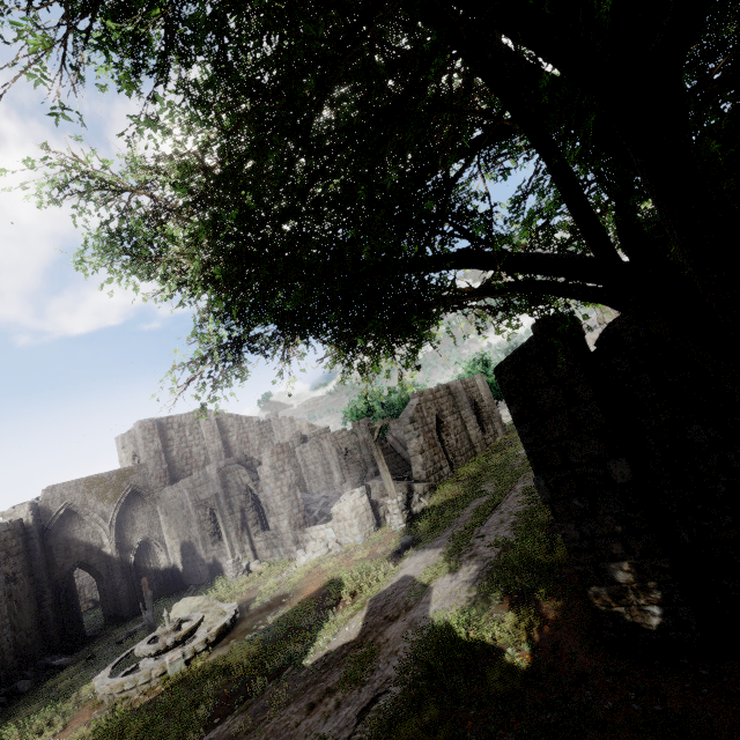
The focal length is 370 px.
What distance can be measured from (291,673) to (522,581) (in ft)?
18.2

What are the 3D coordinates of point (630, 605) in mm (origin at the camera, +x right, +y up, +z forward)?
(3876, -3498, 5500)

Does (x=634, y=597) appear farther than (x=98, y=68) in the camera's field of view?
Yes

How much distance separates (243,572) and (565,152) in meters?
22.8

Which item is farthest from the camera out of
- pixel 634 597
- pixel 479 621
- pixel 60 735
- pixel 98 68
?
pixel 60 735

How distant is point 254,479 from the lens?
2184 cm

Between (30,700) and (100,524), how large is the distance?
1217cm

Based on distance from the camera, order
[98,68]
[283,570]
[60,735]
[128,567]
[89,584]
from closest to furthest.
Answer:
[98,68] < [60,735] < [283,570] < [128,567] < [89,584]

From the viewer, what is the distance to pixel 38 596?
850 inches

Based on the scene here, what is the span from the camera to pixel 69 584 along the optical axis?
23.0m

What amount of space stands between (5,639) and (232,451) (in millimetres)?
18743

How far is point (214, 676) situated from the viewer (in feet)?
31.1

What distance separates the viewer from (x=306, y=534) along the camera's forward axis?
1884 cm

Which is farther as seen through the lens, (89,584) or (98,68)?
(89,584)

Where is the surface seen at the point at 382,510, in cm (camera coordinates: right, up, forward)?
(60, -694, 1828)

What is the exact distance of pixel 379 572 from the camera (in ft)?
37.3

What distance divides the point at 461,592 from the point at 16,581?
25.2 metres

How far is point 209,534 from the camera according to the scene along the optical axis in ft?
82.3

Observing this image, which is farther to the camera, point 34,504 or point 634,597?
point 34,504

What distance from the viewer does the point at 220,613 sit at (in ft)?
44.4

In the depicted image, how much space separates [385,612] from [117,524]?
84.3 feet

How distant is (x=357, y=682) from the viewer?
7039 mm

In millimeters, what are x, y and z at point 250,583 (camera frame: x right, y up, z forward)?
(-5463, -9739, 16891)
